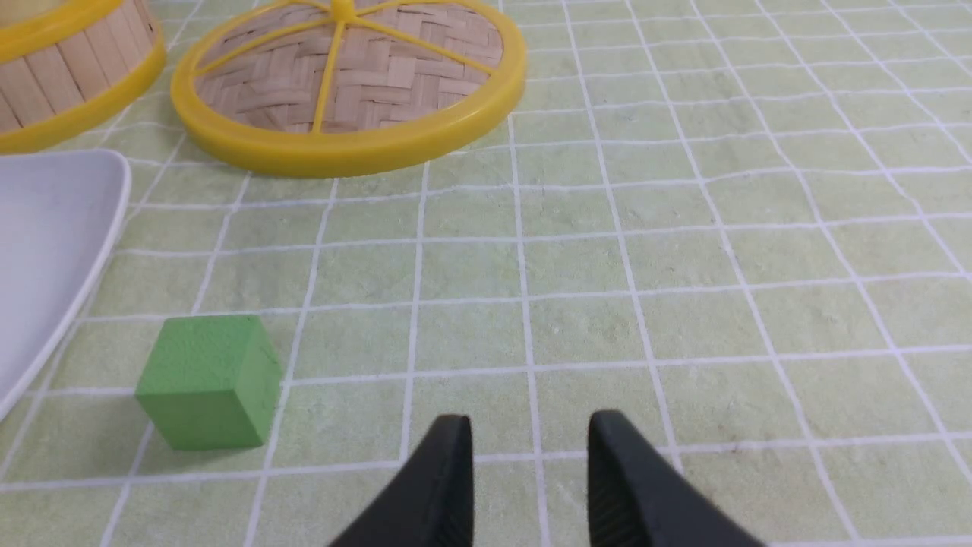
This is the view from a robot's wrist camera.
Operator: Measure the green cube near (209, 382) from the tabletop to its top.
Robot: around 0.035 meters
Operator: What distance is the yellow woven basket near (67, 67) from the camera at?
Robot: around 0.394 meters
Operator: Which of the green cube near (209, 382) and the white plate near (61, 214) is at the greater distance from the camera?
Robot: the white plate
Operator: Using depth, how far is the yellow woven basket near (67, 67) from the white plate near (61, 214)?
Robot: around 0.109 meters
